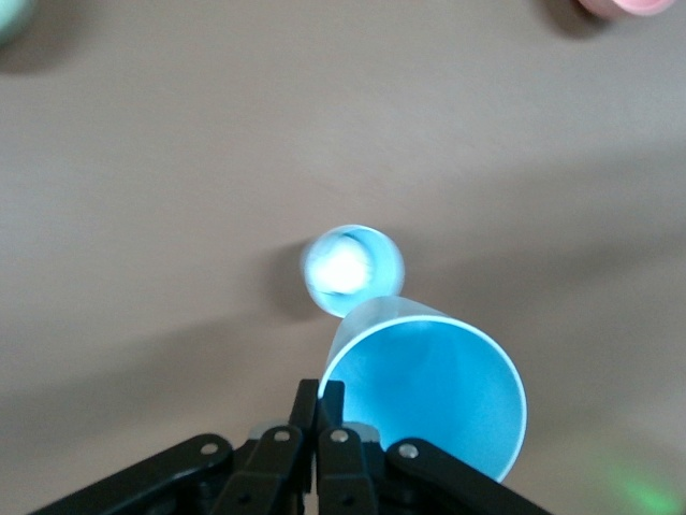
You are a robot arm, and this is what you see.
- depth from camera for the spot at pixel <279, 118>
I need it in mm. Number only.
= 387
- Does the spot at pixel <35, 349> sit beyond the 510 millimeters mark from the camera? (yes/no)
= no
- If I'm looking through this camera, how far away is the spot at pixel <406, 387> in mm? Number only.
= 202
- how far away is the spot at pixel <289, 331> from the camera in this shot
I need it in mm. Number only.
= 408
